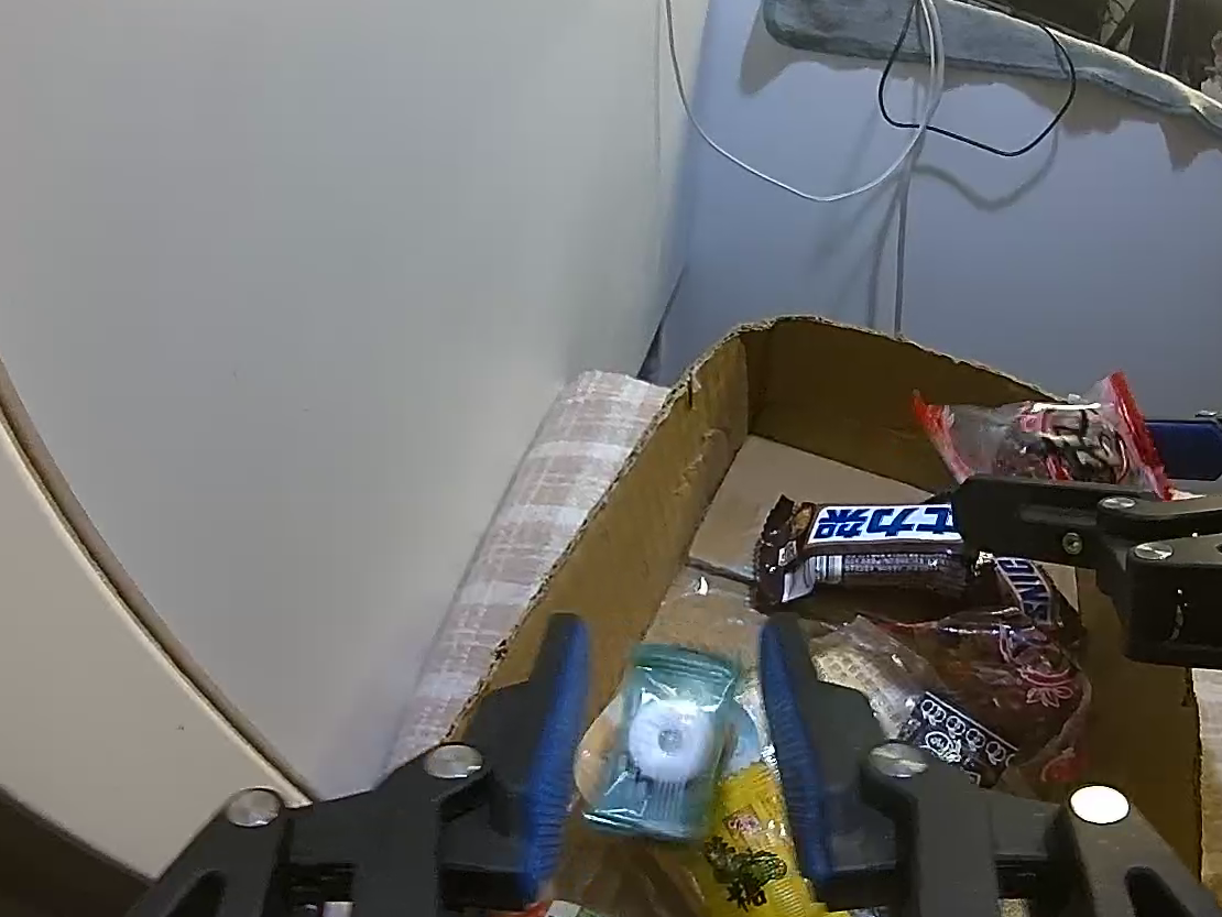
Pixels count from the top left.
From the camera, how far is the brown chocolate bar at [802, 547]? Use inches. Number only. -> 8.7
